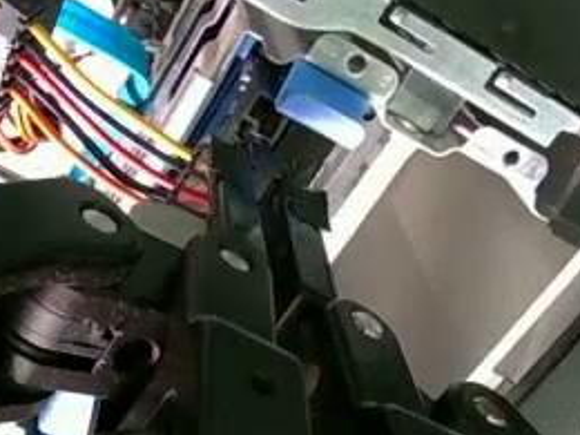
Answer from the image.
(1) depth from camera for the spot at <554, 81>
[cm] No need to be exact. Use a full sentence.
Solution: The camera is separated from the spot at <554, 81> by 15 centimetres.
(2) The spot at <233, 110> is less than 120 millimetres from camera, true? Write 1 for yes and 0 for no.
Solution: 0
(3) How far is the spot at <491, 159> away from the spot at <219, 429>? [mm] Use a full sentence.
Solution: The direct distance between the spot at <491, 159> and the spot at <219, 429> works out to 107 millimetres.
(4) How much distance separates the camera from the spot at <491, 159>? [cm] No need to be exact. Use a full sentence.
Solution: The distance from the camera to the spot at <491, 159> is 17 centimetres.
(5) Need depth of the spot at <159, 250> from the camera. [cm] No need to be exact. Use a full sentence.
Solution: The spot at <159, 250> lies at roughly 12 centimetres from the camera.
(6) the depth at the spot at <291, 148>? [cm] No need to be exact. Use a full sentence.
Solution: The distance from the camera to the spot at <291, 148> is 17 centimetres.
